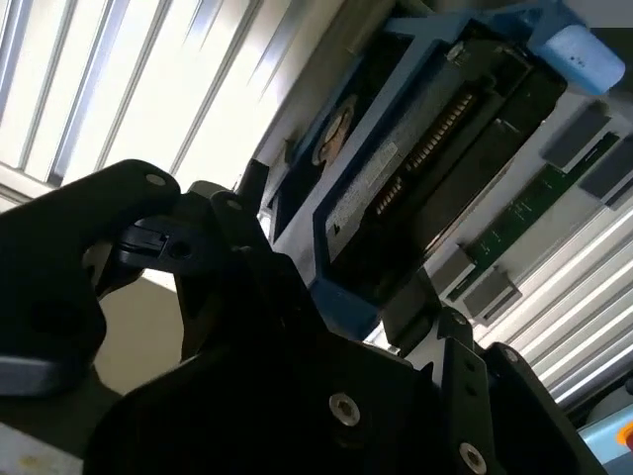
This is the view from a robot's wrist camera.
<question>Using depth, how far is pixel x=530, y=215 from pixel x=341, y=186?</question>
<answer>approx 16.6 cm</answer>
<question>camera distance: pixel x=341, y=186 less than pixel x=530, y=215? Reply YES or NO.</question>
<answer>YES.</answer>
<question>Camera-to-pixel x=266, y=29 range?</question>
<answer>20.9 cm, roughly.</answer>
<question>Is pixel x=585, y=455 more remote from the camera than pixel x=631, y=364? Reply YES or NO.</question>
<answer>NO.</answer>
